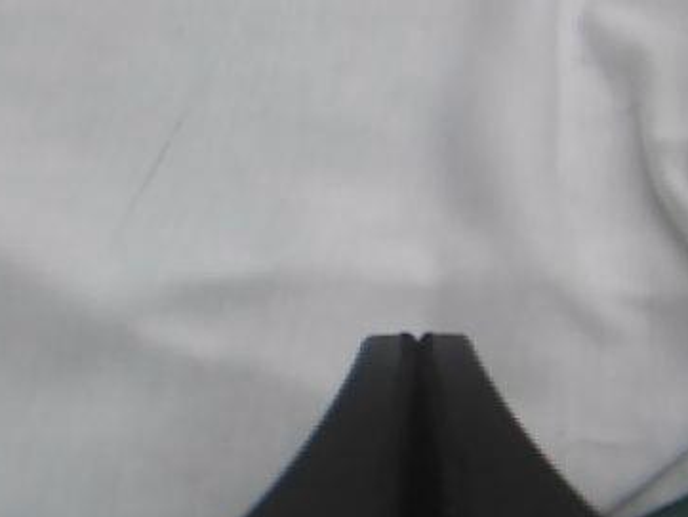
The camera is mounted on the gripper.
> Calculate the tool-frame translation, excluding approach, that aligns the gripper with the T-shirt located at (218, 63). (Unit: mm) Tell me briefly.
Move 39 mm to the left and 23 mm up.
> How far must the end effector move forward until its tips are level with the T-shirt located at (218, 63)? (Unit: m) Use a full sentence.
Measured along the approach axis, the fingertips are short of the T-shirt located at (218, 63) by 0.082 m.
